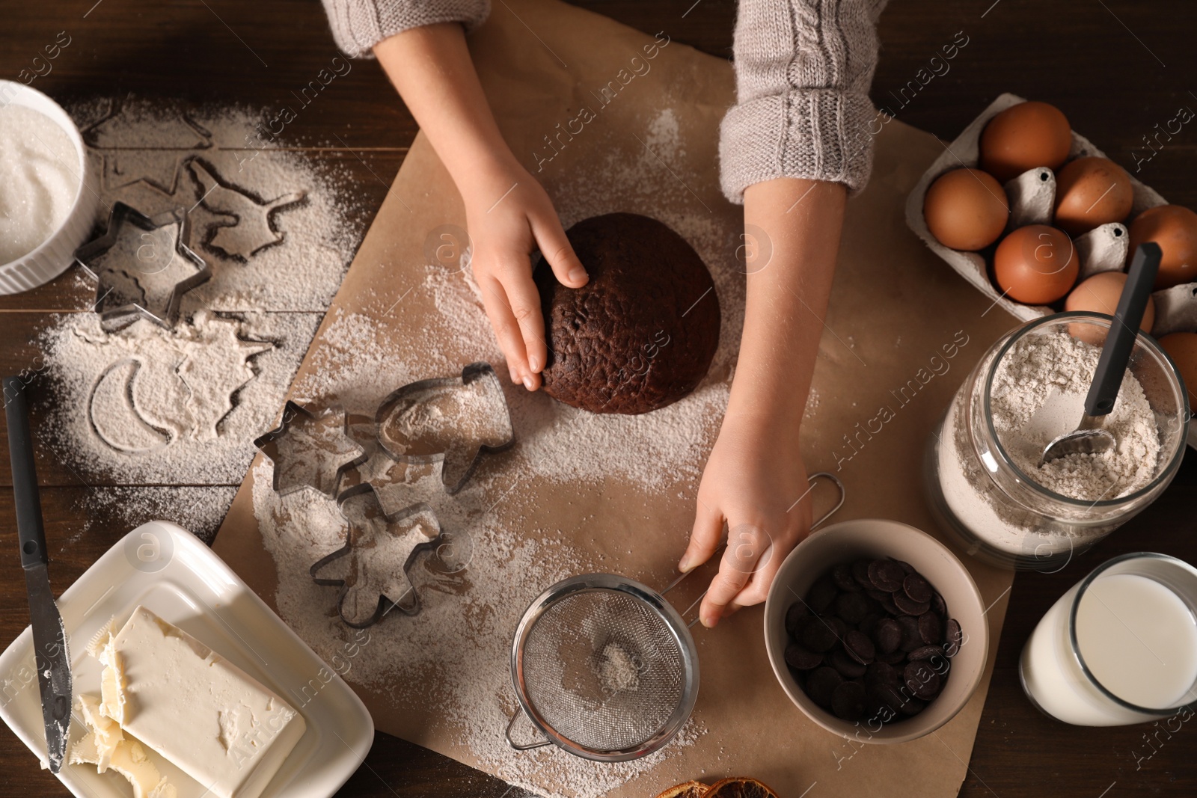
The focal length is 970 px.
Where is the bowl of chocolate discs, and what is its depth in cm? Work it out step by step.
Location: (875, 630)
Edges: (794, 550), (957, 711)
Apparent size = sqrt((957 - 794)**2 + (711 - 550)**2) = 229 px
Physical size ~ 11.8 cm
Distance = focal length * physical size / apparent size = 970 * 11.8 / 229 = 50.0 cm
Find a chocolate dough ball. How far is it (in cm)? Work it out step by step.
Location: (628, 318)
Edges: (610, 412), (648, 218)
Apparent size = sqrt((648 - 610)**2 + (412 - 218)**2) = 198 px
Physical size ~ 11.3 cm
Distance = focal length * physical size / apparent size = 970 * 11.3 / 198 = 55.4 cm
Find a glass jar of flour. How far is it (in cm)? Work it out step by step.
Location: (1027, 420)
Edges: (946, 528), (1164, 353)
Apparent size = sqrt((1164 - 946)**2 + (528 - 353)**2) = 280 px
Physical size ~ 14.1 cm
Distance = focal length * physical size / apparent size = 970 * 14.1 / 280 = 48.8 cm
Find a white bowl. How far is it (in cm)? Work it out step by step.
Location: (931, 568)
Edges: (803, 542), (969, 698)
Apparent size = sqrt((969 - 803)**2 + (698 - 542)**2) = 228 px
Physical size ~ 11.7 cm
Distance = focal length * physical size / apparent size = 970 * 11.7 / 228 = 49.8 cm
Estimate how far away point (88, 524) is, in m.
0.57
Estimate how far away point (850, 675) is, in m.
0.50
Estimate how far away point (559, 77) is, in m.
0.64
